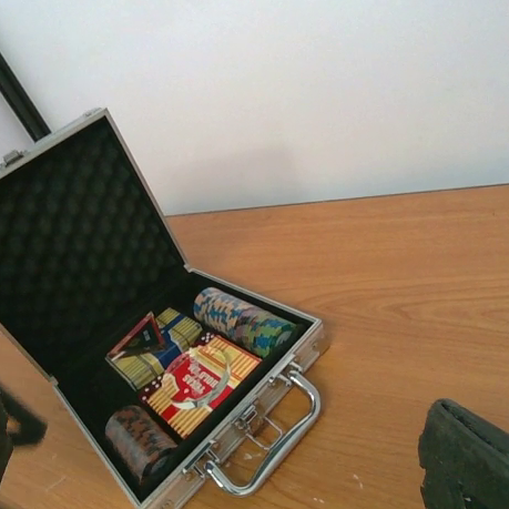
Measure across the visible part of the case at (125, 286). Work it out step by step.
True span ≈ 34.3 cm
Edges: (18, 152), (273, 470)
Span in pixels = √((273 - 18)² + (470 - 152)²) = 408 px
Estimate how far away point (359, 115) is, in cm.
51.5
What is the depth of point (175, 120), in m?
0.66
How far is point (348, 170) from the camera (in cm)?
57.1
